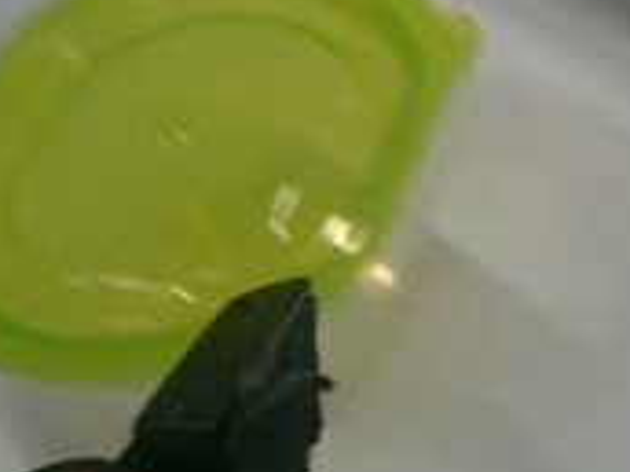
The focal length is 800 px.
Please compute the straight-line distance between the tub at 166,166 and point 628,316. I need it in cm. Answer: 11.1 cm
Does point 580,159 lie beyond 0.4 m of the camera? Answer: Nope
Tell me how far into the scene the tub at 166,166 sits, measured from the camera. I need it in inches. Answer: 7.6 in
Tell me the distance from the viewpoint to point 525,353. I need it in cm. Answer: 17.5 cm
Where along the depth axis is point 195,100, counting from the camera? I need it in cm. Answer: 19.8 cm
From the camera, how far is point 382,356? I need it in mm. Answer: 186 mm
